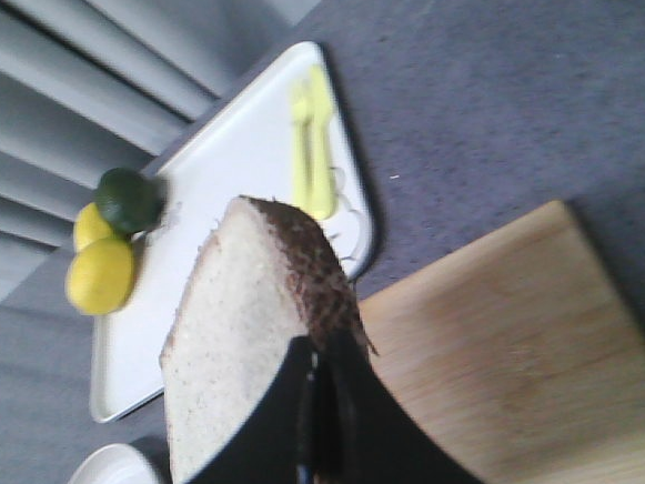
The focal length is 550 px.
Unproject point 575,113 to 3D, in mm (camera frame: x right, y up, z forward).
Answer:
(146, 74, 317)

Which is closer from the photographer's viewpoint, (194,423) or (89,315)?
(194,423)

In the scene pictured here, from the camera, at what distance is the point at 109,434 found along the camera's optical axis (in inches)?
21.18

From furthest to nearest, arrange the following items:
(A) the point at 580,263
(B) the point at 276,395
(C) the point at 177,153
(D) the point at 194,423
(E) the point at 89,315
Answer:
1. (E) the point at 89,315
2. (C) the point at 177,153
3. (A) the point at 580,263
4. (D) the point at 194,423
5. (B) the point at 276,395

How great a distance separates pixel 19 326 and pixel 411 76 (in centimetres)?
68.4

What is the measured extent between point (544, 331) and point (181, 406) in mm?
174

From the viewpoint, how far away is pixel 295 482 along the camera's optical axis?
0.214ft

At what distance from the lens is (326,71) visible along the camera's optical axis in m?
0.485

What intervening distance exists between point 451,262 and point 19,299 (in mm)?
751

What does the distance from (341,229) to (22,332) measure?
1.952ft

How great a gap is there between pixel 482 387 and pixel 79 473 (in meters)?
0.399

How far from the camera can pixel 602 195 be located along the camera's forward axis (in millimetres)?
291

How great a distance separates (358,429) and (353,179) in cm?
35.0

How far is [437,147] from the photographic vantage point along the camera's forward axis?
38.0cm

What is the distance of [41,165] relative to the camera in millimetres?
674

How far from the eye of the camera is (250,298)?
15.2cm

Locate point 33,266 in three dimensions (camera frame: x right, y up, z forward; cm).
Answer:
(-44.2, -3.8, 84.1)

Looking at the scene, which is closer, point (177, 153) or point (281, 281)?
point (281, 281)

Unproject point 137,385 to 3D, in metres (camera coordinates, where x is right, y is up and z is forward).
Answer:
(-0.178, -0.137, 0.529)

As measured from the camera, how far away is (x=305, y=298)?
123mm

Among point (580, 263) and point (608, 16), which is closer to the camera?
point (580, 263)

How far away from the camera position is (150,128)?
643 mm

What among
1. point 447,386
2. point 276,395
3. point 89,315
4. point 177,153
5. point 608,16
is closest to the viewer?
point 276,395
